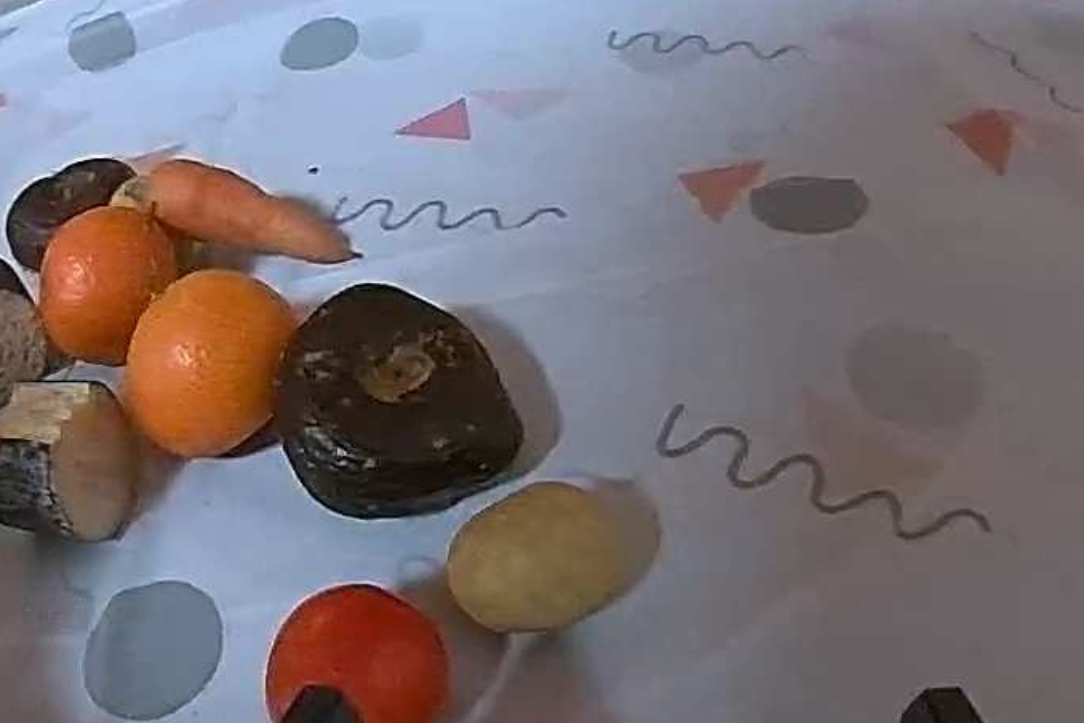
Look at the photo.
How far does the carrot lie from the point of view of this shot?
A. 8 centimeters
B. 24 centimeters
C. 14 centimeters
B
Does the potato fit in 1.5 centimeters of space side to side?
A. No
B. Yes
A
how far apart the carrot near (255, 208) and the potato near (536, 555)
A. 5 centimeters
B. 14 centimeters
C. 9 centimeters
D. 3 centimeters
B
